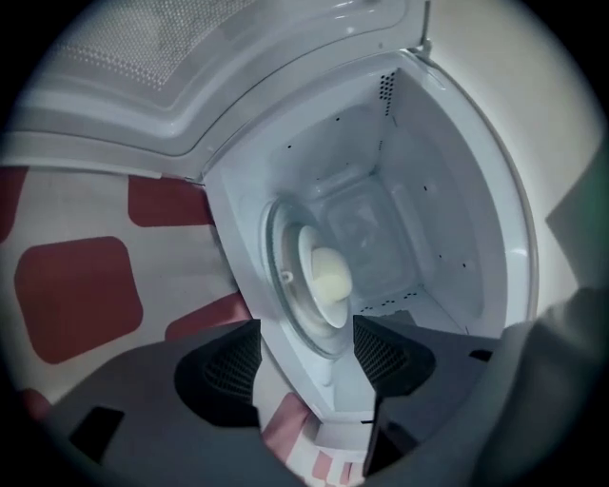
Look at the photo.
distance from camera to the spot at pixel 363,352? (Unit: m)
Estimated at 0.077m.
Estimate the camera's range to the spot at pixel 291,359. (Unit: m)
Around 0.113m.
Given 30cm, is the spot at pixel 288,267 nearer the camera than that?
Yes.
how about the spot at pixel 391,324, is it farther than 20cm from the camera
No.
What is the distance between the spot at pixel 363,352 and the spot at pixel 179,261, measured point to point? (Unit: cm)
Estimated: 15.7cm.
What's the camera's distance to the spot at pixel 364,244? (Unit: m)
I'd say 0.326m.
